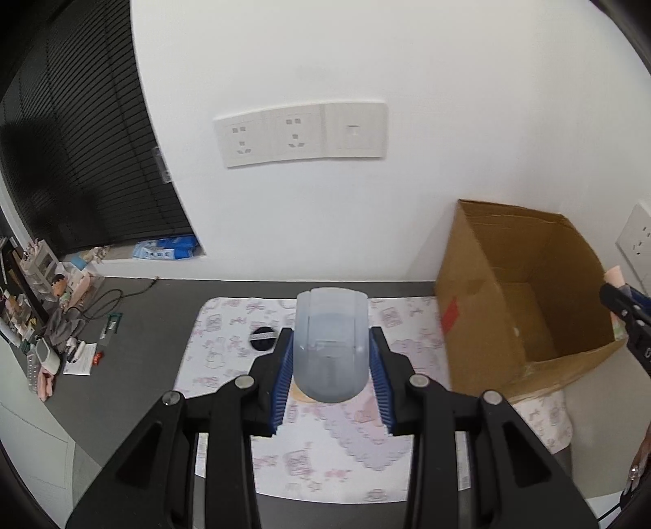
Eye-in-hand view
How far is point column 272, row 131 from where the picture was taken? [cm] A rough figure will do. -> 32 cm
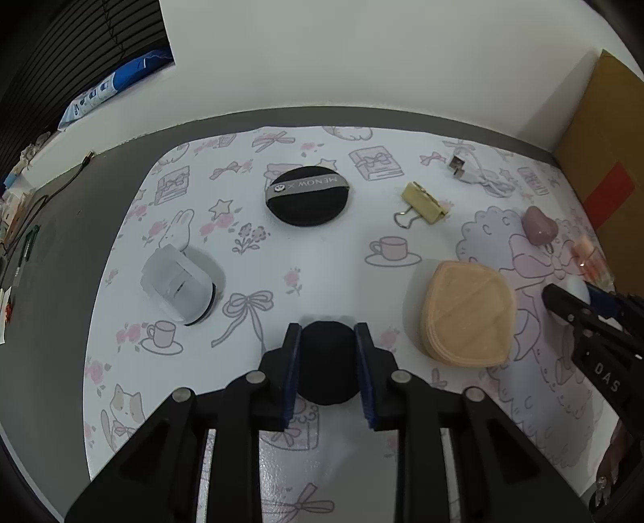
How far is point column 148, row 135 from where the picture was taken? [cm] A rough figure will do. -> 24 cm
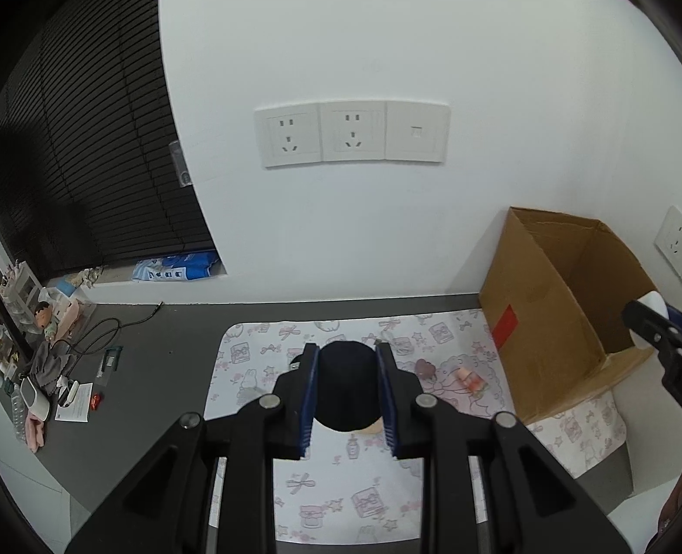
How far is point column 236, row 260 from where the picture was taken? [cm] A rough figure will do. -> 47 cm
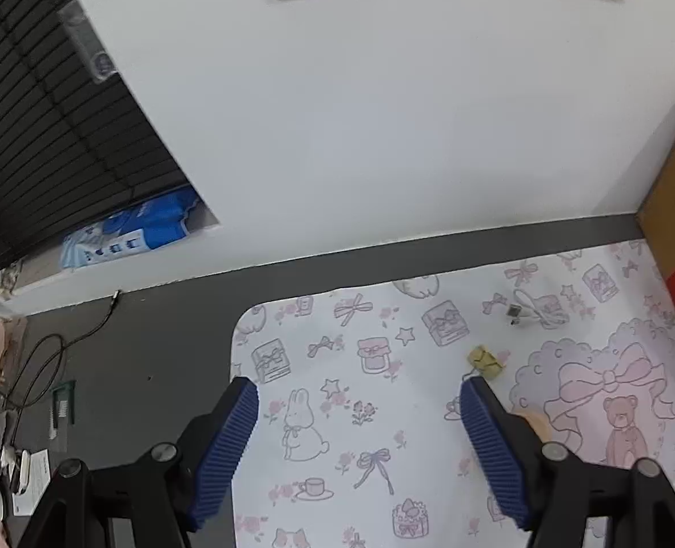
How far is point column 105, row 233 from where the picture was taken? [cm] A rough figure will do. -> 38 cm
